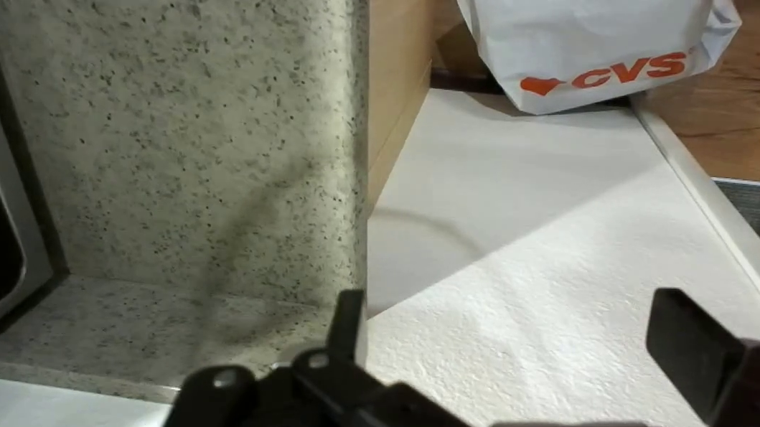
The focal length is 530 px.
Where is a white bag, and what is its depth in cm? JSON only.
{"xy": [573, 52], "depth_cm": 83.6}
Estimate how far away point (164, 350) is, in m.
0.375
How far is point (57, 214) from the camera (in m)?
0.416
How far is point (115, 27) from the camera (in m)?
0.328
